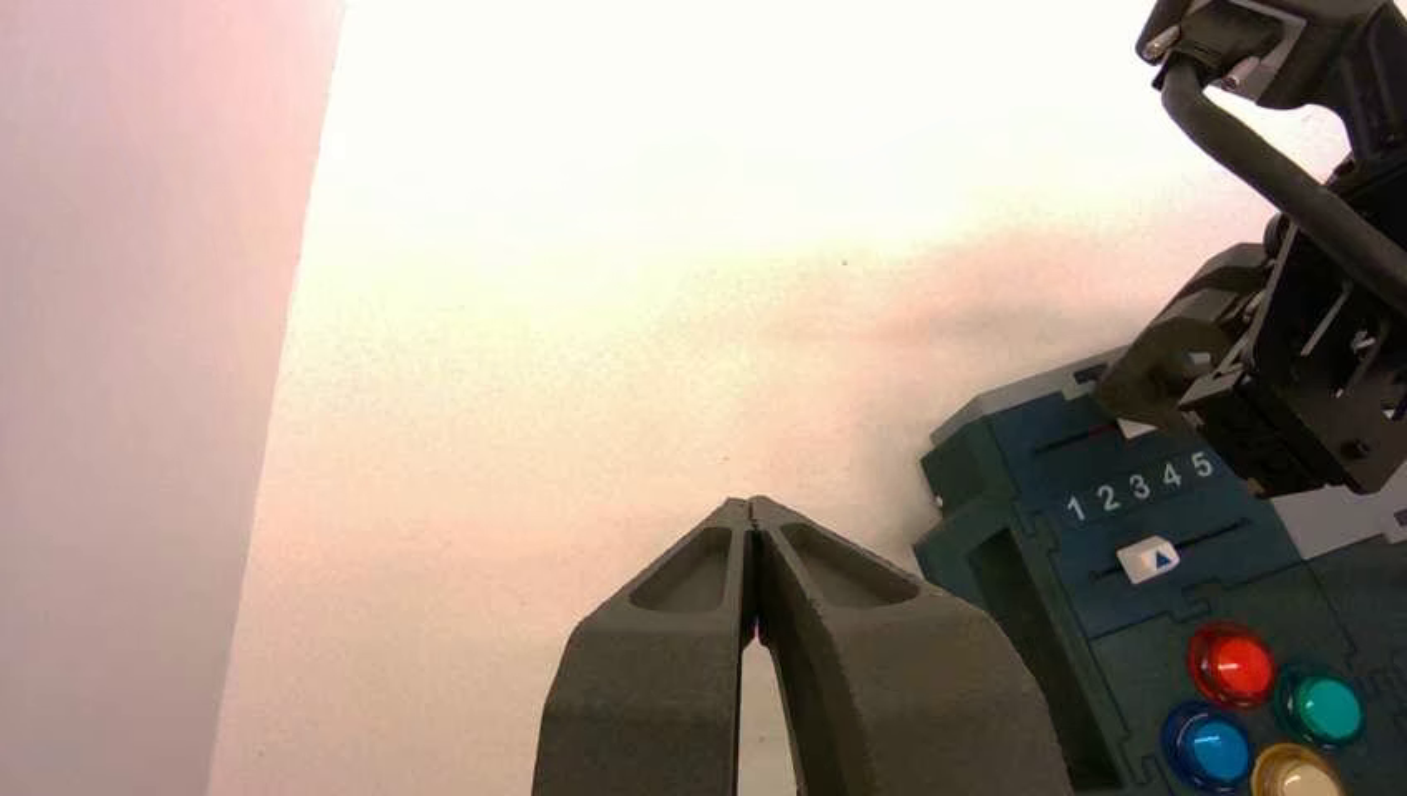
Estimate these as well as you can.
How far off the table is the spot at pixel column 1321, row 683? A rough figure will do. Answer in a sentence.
Relative to the table, the height of the spot at pixel column 1321, row 683 is 10 centimetres.
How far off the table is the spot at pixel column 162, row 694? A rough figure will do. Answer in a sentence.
Relative to the table, the height of the spot at pixel column 162, row 694 is 0 centimetres.
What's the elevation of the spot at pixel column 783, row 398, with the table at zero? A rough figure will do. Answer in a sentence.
The spot at pixel column 783, row 398 is 0 centimetres above the table.
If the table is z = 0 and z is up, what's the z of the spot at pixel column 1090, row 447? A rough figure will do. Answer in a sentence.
The spot at pixel column 1090, row 447 is 9 centimetres above the table.
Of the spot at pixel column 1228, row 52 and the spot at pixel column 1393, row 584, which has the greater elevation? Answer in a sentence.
Of the spot at pixel column 1228, row 52 and the spot at pixel column 1393, row 584, the spot at pixel column 1228, row 52 is higher.
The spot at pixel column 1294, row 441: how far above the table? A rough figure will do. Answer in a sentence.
Measured up from the table, the spot at pixel column 1294, row 441 is at 21 centimetres.
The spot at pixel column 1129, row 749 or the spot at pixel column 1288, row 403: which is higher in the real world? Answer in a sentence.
Of the spot at pixel column 1129, row 749 and the spot at pixel column 1288, row 403, the spot at pixel column 1288, row 403 is higher.
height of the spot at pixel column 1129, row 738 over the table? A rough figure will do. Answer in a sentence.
Relative to the table, the height of the spot at pixel column 1129, row 738 is 9 centimetres.
